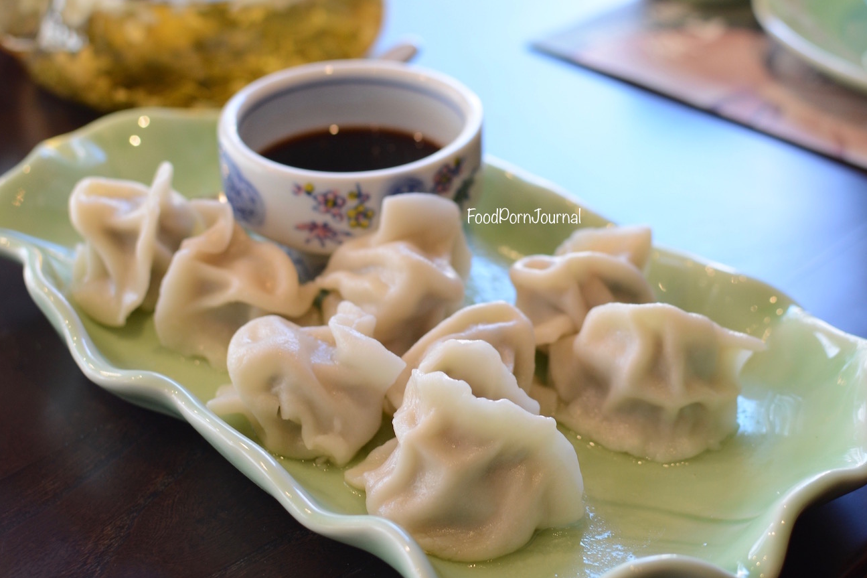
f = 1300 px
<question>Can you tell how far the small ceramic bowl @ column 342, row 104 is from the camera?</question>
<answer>388 millimeters</answer>
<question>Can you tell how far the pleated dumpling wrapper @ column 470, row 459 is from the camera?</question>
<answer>292 millimeters</answer>
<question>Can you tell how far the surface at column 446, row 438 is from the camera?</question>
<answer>294 millimeters</answer>
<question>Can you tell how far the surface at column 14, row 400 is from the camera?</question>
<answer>337 millimeters</answer>
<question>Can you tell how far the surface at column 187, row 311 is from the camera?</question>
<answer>344 millimeters</answer>
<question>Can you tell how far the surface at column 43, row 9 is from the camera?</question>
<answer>444 millimeters</answer>
